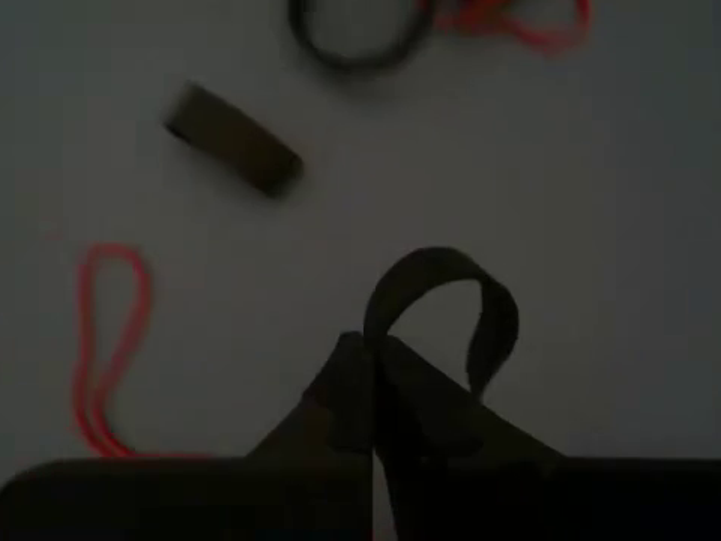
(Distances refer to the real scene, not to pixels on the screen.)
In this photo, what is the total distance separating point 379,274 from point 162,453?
4.42 inches

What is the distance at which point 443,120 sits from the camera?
7.95 inches

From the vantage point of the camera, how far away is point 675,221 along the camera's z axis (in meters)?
0.201

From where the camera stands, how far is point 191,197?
0.197 m

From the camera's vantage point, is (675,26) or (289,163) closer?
(289,163)

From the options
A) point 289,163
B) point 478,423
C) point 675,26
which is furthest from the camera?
point 675,26

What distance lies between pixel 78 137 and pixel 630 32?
23.4 centimetres

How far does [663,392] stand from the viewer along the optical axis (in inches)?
7.70

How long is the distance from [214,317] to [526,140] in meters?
0.146

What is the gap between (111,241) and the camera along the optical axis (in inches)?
7.65

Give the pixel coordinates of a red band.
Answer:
[105, 353]

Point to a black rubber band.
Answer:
(439,307)

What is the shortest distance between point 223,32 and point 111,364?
14.6 cm

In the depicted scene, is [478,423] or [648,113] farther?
[648,113]

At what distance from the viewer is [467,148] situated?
0.660 feet

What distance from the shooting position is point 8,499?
1.34 inches

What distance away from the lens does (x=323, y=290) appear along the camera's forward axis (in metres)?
0.195

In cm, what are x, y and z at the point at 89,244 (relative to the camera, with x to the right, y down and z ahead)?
(-11.2, -1.1, 19.4)

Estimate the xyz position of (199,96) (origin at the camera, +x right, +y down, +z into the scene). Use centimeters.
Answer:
(-6.3, -6.7, 18.4)
